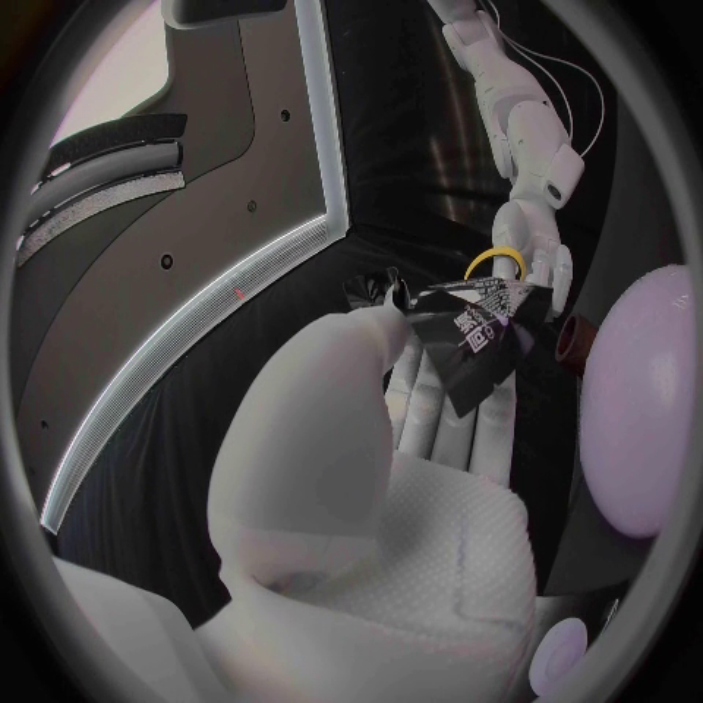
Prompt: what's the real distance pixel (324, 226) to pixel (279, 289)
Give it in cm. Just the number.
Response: 58.8

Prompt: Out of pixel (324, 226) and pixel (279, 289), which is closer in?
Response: pixel (279, 289)

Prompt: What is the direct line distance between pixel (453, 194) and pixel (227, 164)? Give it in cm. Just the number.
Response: 138.1

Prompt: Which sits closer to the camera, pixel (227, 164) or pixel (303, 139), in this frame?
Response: pixel (227, 164)

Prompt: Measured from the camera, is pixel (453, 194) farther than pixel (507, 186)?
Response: Yes.

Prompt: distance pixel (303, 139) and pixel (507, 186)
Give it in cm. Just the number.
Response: 131.4

